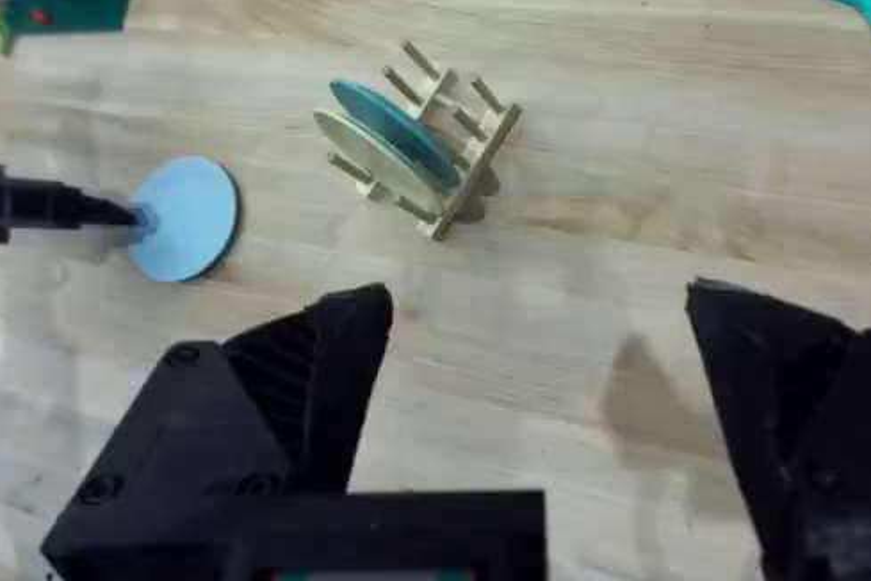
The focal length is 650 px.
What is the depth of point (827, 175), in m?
0.45
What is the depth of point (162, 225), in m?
0.59
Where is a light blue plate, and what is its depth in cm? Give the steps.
Position in the image: (184, 198)
Endpoints: (183, 159), (183, 280)
Size in pixels = 280 - 159 = 121 px
True size: about 11.4 cm
Depth = focal length * true size / size in pixels = 650 * 11.4 / 121 = 61.2 cm
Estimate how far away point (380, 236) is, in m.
0.53
